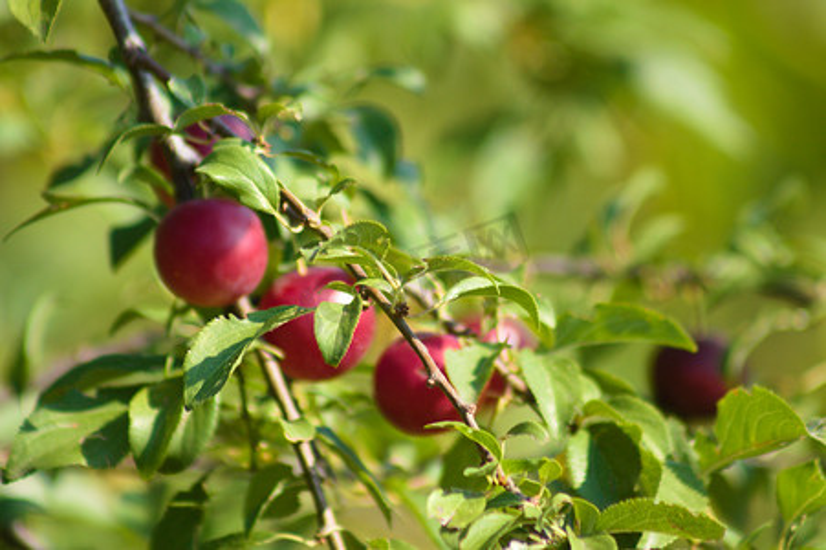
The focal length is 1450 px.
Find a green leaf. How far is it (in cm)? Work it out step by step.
Pixel: (621, 329)
Endpoints: (557, 327), (684, 330)
Size in pixels = √((684 - 557)² + (330 - 327)²) = 127 px
Physical size ≈ 3.8 cm
Distance = focal length × physical size / size in pixels = 1450 × 3.8 / 127 = 43.4 cm
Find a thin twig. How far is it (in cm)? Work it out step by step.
Pixel: (403, 332)
Endpoints: (286, 189), (521, 494)
Size in pixels = √((521 - 286)² + (494 - 189)²) = 385 px
Physical size ≈ 10.3 cm
Distance = focal length × physical size / size in pixels = 1450 × 10.3 / 385 = 38.8 cm
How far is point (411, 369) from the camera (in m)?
0.43
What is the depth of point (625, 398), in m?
0.42
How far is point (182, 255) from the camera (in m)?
0.41
